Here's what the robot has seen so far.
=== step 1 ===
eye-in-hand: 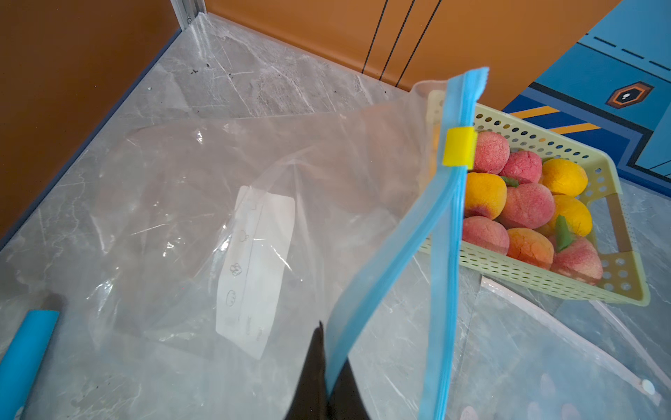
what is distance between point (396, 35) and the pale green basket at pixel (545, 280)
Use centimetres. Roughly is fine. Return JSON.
{"value_cm": 40}
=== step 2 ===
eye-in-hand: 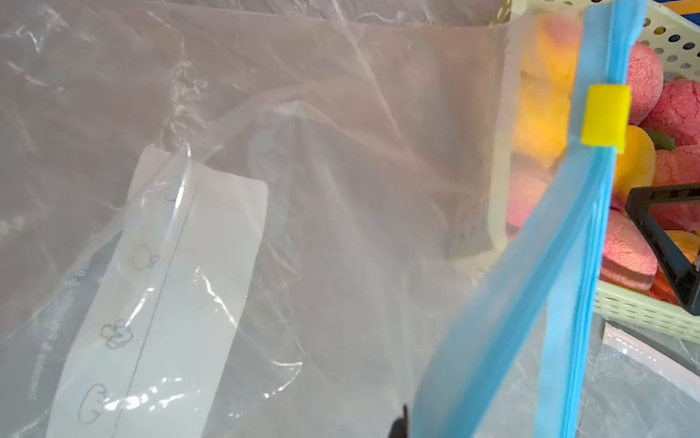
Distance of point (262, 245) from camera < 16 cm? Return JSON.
{"value": false}
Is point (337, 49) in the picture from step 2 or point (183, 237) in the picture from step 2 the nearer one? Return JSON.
{"value": "point (183, 237) in the picture from step 2"}
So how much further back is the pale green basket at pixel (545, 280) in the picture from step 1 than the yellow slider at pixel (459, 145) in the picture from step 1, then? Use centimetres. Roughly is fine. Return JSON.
{"value_cm": 21}
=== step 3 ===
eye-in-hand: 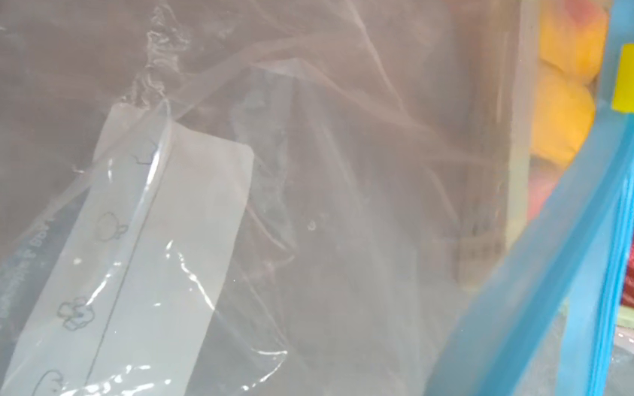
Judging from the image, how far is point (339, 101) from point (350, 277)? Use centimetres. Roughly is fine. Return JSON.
{"value_cm": 10}
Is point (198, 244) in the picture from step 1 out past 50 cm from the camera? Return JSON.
{"value": false}
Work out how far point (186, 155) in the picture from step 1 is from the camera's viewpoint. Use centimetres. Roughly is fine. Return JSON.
{"value_cm": 32}
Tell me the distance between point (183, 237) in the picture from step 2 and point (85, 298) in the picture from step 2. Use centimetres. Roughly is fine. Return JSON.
{"value_cm": 5}
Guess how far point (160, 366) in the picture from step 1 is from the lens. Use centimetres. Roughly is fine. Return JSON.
{"value_cm": 24}
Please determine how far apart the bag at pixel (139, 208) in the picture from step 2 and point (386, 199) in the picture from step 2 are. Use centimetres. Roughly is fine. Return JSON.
{"value_cm": 14}
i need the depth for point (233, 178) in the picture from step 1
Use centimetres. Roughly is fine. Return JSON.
{"value_cm": 32}
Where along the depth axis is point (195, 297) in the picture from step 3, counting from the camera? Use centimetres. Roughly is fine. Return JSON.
{"value_cm": 27}
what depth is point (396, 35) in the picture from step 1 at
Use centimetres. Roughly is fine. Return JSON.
{"value_cm": 40}
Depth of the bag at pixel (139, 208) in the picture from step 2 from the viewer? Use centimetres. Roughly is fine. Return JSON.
{"value_cm": 27}
